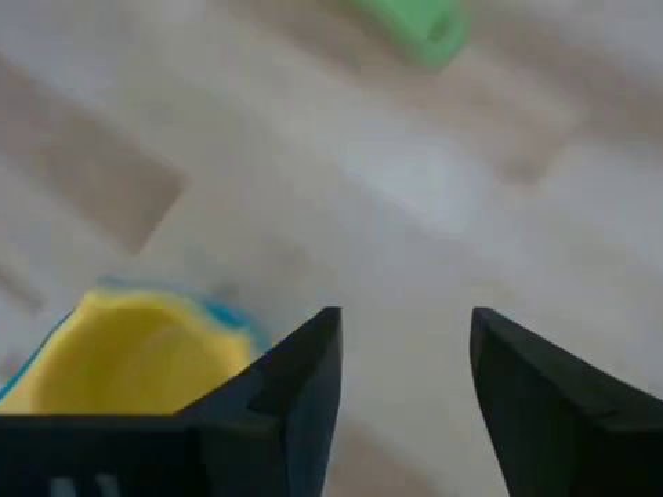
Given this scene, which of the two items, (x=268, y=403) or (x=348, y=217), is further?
(x=348, y=217)

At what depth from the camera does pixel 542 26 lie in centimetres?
22.5

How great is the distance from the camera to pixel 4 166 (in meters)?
0.25

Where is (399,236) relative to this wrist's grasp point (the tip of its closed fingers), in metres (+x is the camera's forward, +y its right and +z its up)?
(0.109, 0.015, 0.025)

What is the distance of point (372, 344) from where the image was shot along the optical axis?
211mm

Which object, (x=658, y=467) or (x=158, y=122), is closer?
(x=658, y=467)

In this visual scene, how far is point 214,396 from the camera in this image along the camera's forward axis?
0.213 feet

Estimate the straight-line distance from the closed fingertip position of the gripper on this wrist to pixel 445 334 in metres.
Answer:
0.11

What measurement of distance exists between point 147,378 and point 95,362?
22mm

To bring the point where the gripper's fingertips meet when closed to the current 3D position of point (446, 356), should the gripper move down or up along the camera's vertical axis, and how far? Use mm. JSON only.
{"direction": "down", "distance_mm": 31}

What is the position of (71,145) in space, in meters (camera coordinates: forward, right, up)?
(0.246, -0.137, 0.054)

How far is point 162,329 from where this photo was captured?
20.4cm

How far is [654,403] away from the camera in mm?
58

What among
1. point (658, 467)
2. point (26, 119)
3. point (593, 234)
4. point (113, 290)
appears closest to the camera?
point (658, 467)

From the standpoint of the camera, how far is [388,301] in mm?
213

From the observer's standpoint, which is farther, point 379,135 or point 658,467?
point 379,135

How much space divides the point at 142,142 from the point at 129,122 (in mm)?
15

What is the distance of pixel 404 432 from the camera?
203 millimetres

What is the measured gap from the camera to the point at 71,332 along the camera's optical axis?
0.18 m

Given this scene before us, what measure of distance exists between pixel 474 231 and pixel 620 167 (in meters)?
0.08

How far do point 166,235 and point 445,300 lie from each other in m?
0.14

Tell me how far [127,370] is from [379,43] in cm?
20.1

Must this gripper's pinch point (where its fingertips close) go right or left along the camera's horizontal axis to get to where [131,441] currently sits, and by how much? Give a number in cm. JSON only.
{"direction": "left", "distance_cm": 3.4}

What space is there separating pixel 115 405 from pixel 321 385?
0.525 feet

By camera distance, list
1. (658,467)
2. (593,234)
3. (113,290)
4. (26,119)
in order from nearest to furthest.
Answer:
1. (658,467)
2. (593,234)
3. (113,290)
4. (26,119)

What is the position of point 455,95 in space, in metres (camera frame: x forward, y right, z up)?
(0.225, 0.063, 0.078)

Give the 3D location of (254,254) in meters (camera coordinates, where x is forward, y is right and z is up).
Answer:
(0.225, -0.037, -0.003)
